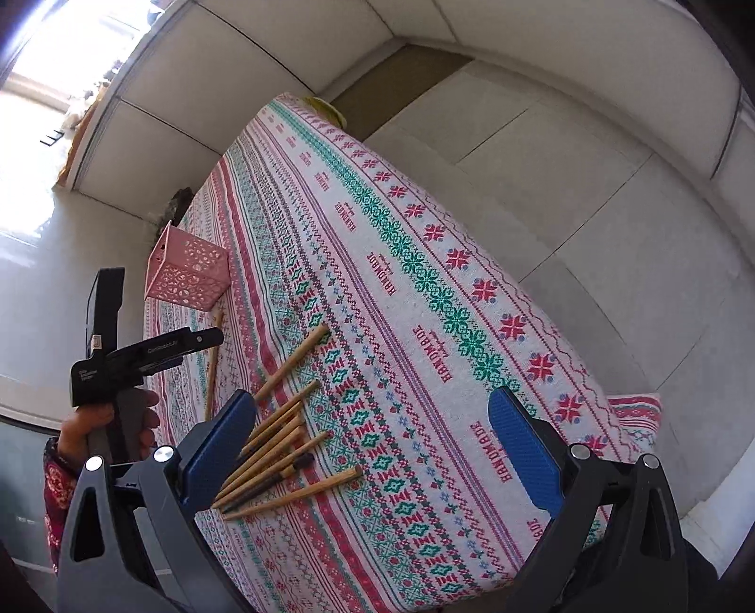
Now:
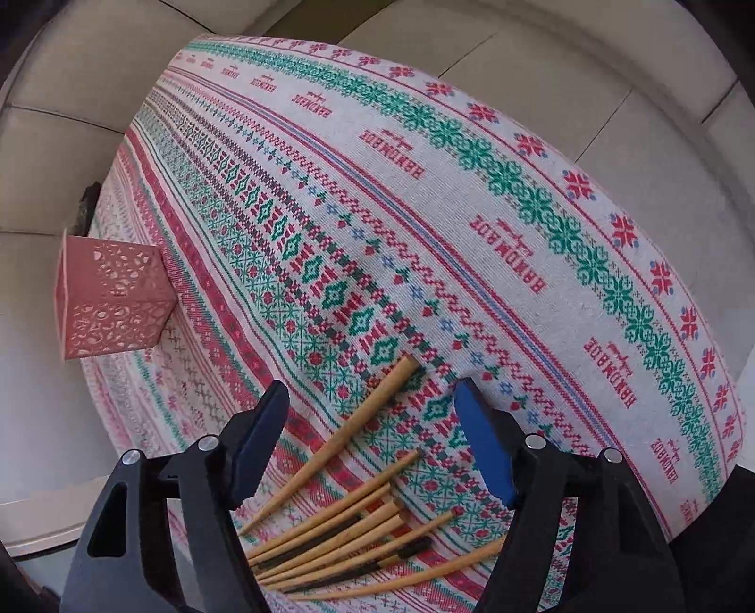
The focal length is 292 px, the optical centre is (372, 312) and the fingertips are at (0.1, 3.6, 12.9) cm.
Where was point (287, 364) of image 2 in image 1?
[273, 324]
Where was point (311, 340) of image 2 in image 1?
[287, 310]
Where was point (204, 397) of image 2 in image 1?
[227, 344]
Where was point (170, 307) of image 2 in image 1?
[224, 287]
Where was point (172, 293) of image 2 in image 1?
[228, 279]
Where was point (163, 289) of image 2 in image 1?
[223, 275]
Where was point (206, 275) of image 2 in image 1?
[250, 272]
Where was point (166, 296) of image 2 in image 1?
[224, 280]
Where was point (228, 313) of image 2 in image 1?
[255, 295]
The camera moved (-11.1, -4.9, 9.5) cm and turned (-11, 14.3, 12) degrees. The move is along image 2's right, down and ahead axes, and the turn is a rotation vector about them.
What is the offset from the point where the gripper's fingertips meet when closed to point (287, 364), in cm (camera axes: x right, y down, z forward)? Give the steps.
Match in image 1: (273, 324)
Lens distortion: small
With the camera's turn undone = (273, 324) rotated by (11, -14.3, -12) degrees = (181, 297)
Shift in x = 181 - 287 = -106 px
Pixels from centre = 181 - 372 = -191 px
Depth = (focal length * move right - pixels from centre * move ahead) / shift = (292 * (-11.1) - (-191) * 9.5) / (-106) = (-3241.2 - (-1814.5)) / (-106) = -1426.7 / (-106) = 13.5 cm
Right of the camera ≈ -4.1 cm
Down from the camera ≈ 2.5 cm
Offset = (right, down, depth) - fingertips = (-4.1, 2.5, 13.5) - (0.1, 3.6, 12.9) = (-4.2, -1.1, 0.6) cm
Is that point where the fingertips would close? maybe
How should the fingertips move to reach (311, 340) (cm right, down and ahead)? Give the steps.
Match in image 1: (287, 310)
Lens distortion: small
With the camera's turn undone = (287, 310) rotated by (11, -14.3, -12) degrees = (194, 278)
Shift in x = 194 - 311 = -117 px
Pixels from centre = 194 - 372 = -178 px
Depth = (focal length * move right - pixels from centre * move ahead) / shift = (292 * (-11.1) - (-178) * 9.5) / (-117) = (-3241.2 - (-1691)) / (-117) = -1550.2 / (-117) = 13.2 cm
Right of the camera = (x - centre x) * depth / focal length = (311 - 372) * 13.2 / 292 = -2.8 cm
Down from the camera = (y - centre y) * depth / focal length = (340 - 312) * 13.2 / 292 = 1.3 cm
Offset = (right, down, depth) - fingertips = (-2.8, 1.3, 13.2) - (0.1, 3.6, 12.9) = (-2.9, -2.3, 0.3) cm
Is that point where the fingertips would close? no
